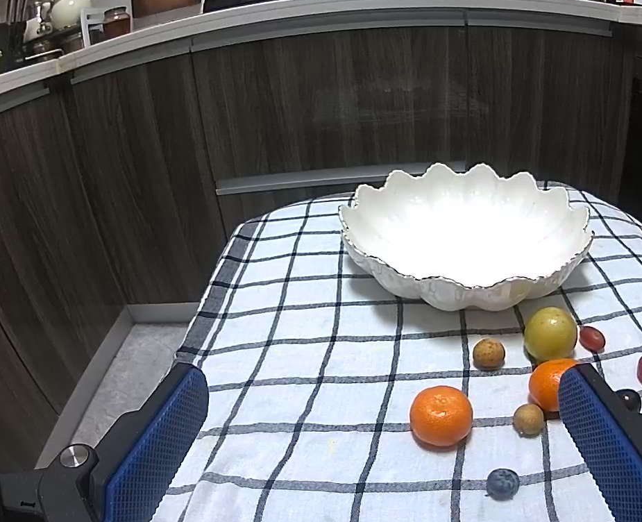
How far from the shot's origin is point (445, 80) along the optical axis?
0.81 m

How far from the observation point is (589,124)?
81.7 centimetres

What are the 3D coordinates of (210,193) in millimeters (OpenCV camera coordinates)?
(-268, -159, 997)

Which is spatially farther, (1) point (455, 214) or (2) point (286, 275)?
(1) point (455, 214)

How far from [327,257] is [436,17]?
1.907 ft

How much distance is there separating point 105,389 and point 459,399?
1.05 m

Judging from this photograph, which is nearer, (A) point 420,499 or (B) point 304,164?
(A) point 420,499

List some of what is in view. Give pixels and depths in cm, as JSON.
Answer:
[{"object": "white scalloped bowl", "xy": [464, 238], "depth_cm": 52.3}, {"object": "checked cloth", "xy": [318, 328], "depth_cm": 41.3}, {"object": "blueberry", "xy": [502, 484], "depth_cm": 22.5}, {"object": "yellow-green fruit", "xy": [549, 334], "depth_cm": 30.9}]

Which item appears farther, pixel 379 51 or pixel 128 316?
pixel 128 316

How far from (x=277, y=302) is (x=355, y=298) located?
8.3 centimetres

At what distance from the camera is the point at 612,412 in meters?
0.07

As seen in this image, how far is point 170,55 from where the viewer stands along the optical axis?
826mm

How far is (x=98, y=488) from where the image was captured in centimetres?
6.4

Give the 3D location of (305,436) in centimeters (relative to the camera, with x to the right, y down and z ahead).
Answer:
(-1.5, 13.1, 30.2)

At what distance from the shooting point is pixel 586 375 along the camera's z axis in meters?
0.09

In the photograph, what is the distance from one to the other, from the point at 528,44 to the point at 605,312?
26.22 inches

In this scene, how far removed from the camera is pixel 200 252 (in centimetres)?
108.6

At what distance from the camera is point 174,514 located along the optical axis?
249 millimetres
